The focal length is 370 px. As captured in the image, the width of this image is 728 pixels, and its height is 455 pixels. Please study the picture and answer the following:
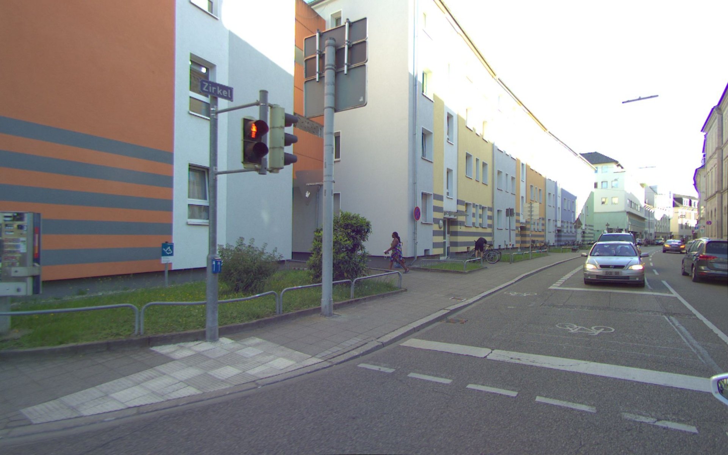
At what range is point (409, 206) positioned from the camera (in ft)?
51.6

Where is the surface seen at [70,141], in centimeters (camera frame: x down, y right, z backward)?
(-168, -588, -741)

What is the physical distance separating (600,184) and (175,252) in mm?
80956

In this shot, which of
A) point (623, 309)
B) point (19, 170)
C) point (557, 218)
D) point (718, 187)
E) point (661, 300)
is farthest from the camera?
point (557, 218)

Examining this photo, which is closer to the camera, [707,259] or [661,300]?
[661,300]

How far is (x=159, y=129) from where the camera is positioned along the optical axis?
906 cm

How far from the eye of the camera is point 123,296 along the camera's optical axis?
7.27 m

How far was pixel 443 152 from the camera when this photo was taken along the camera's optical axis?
19053 millimetres

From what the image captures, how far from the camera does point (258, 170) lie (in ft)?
16.2

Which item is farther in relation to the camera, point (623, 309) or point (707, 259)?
point (707, 259)

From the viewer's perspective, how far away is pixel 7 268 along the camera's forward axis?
4.60 m

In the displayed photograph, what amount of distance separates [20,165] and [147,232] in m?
2.60

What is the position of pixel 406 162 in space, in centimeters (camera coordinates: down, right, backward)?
(-273, 163, -1550)

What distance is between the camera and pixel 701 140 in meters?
44.4

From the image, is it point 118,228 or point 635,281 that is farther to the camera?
point 635,281

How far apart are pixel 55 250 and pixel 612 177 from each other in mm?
83394

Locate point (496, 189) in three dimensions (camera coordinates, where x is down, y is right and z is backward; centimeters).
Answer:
(-286, 948, -2723)

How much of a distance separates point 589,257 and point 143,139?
13.6 m

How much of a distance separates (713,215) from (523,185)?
20978 millimetres

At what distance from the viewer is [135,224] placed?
8.56m

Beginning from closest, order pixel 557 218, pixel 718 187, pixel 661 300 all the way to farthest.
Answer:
pixel 661 300
pixel 718 187
pixel 557 218

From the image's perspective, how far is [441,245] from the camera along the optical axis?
61.1 feet

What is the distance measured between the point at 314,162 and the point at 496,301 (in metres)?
11.0
